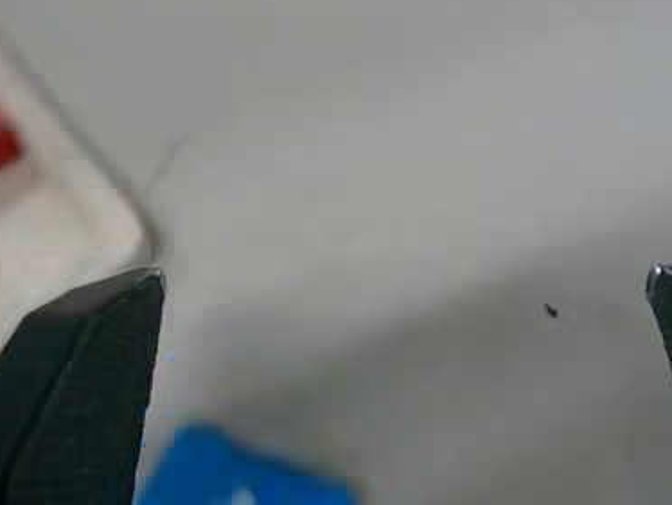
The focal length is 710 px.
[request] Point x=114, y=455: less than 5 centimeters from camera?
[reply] no
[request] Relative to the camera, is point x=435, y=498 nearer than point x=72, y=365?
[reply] no
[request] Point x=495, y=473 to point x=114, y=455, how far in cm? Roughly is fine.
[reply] 6 centimeters
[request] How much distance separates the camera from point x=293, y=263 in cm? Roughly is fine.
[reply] 13 centimeters
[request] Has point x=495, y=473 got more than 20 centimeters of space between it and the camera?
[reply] no
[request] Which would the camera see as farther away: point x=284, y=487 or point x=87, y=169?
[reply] point x=87, y=169
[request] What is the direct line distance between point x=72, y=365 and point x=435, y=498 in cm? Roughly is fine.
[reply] 6 centimeters
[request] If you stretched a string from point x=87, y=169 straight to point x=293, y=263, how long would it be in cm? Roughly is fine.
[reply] 5 centimeters
